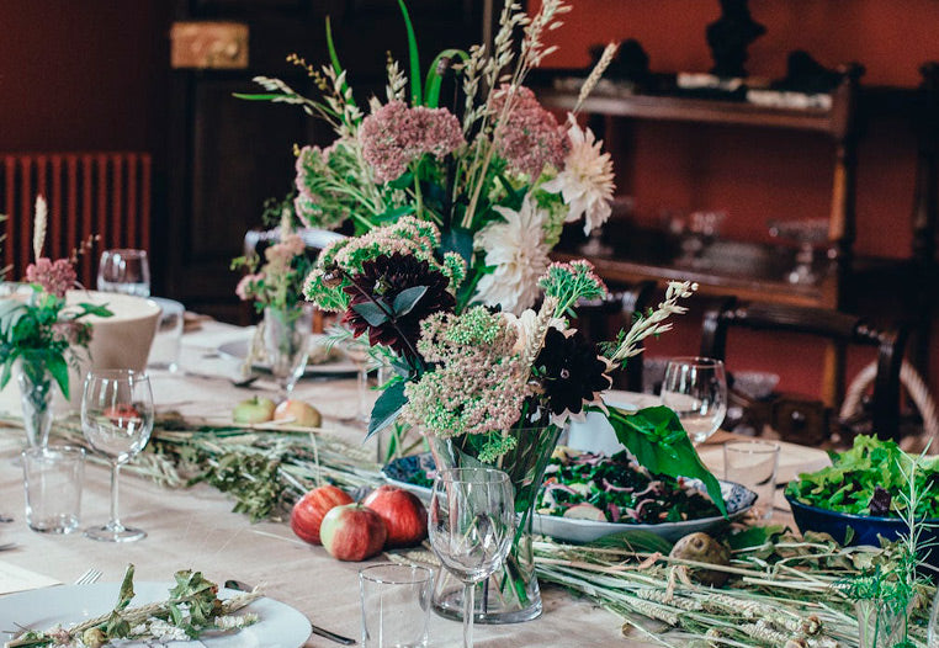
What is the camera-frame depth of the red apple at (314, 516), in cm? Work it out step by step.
Edge pixels: (336, 486), (298, 537)
Physical size across the view ≈ 7.2 cm
Size in pixels = √((336 − 298)² + (537 − 486)²) = 64 px
Focal length ≈ 2280 px
Distance from the camera = focal length × physical size ÷ size in pixels = 2280 × 7.2 ÷ 64 = 256.5 cm
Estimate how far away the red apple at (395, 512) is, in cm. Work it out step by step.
Edge pixels: (364, 505), (425, 505)
Physical size across the view ≈ 6.8 cm
Size in pixels = 425 − 364 = 61 px
Distance from the camera = focal length × physical size ÷ size in pixels = 2280 × 6.8 ÷ 61 = 254.2 cm
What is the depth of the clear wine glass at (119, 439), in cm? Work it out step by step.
Edge pixels: (117, 370), (117, 542)
Physical size across the view ≈ 19.7 cm
Size in pixels = 542 − 370 = 172 px
Distance from the camera = focal length × physical size ÷ size in pixels = 2280 × 19.7 ÷ 172 = 261.1 cm
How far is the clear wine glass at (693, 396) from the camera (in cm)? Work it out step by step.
Edge pixels: (695, 357), (695, 446)
Physical size across the view ≈ 11.1 cm
Size in pixels = 446 − 357 = 89 px
Distance from the camera = focal length × physical size ÷ size in pixels = 2280 × 11.1 ÷ 89 = 284.4 cm
